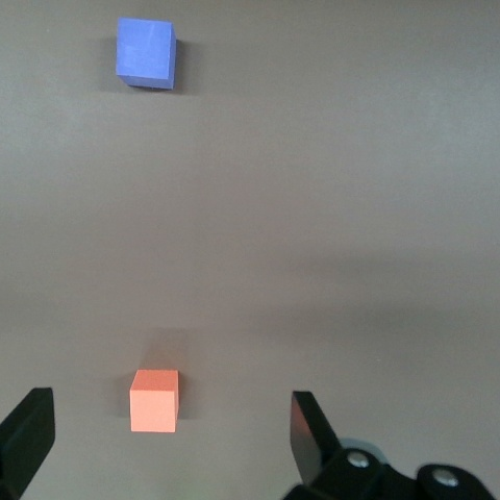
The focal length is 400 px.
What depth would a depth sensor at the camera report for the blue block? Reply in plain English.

I'd estimate 17.5 inches.

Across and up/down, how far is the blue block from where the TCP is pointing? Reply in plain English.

Just 2.0 inches to the left and 10.2 inches up.

